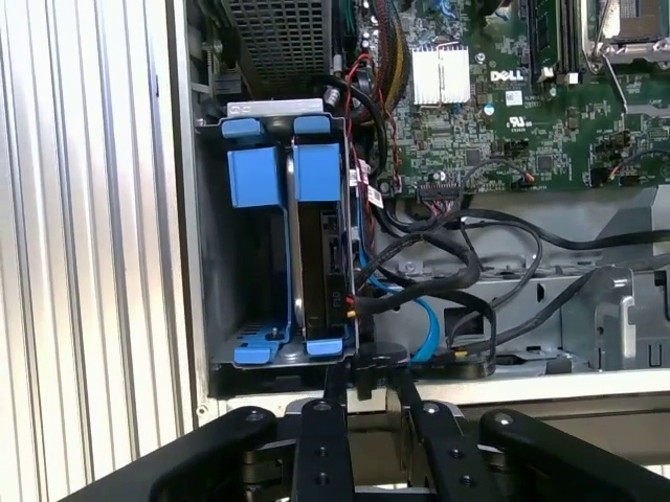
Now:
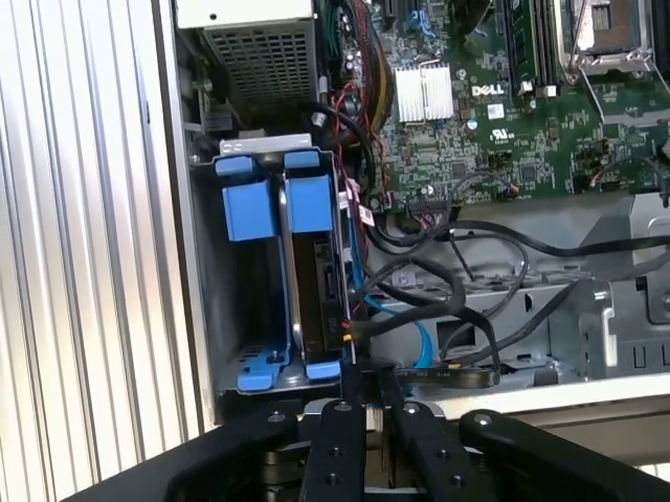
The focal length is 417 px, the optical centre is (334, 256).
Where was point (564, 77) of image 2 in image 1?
[587, 66]
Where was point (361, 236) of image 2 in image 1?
[368, 220]
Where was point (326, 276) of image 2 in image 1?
[331, 249]
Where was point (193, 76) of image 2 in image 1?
[203, 37]
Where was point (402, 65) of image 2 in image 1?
[419, 46]
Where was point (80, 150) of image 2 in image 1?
[86, 120]
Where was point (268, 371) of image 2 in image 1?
[267, 346]
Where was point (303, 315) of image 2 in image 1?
[305, 289]
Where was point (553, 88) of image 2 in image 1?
[575, 75]
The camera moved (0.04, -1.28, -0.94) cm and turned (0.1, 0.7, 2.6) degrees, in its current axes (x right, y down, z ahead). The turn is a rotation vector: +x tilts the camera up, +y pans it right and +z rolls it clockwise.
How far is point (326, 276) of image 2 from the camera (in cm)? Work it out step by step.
In image 1: (331, 249)
Lens distortion: small
Without the rotation = (331, 249) rotated by (-0.1, -0.7, -2.6) degrees = (326, 250)
Shift in y = 250 - 276 = -26 px
Pixels from centre = 250 - 256 = -6 px
Depth = (focal length · move down - pixels from centre · move ahead) / shift = (417 · (-1.28) - (-6) · (-0.94)) / (-26) = (-533.76 - 5.64) / (-26) = -539.4 / (-26) = 20.7 cm
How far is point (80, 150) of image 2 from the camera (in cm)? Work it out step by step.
In image 1: (86, 120)
Lens distortion: small
Without the rotation = (86, 120) rotated by (-0.1, -0.7, -2.6) degrees = (73, 131)
Shift in y = 131 - 150 = -19 px
Pixels from centre = 131 - 256 = -125 px
Depth = (focal length · move down - pixels from centre · move ahead) / shift = (417 · (-1.28) - (-125) · (-0.94)) / (-19) = (-533.76 - 117.5) / (-19) = -651.26 / (-19) = 34.3 cm
